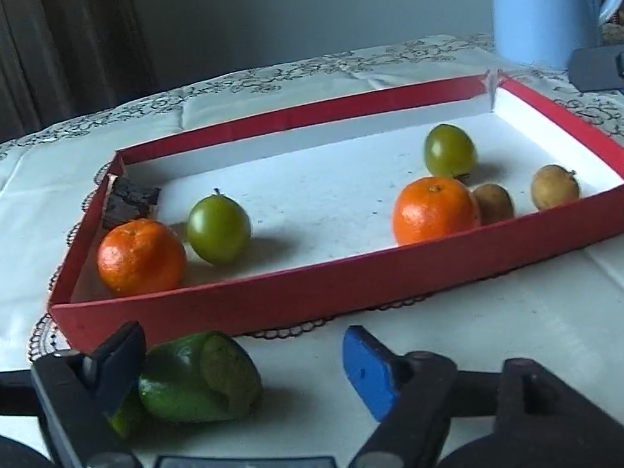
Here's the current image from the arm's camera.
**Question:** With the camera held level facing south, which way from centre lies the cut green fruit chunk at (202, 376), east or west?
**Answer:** east

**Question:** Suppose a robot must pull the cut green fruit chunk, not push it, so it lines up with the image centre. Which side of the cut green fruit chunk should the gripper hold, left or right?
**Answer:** right

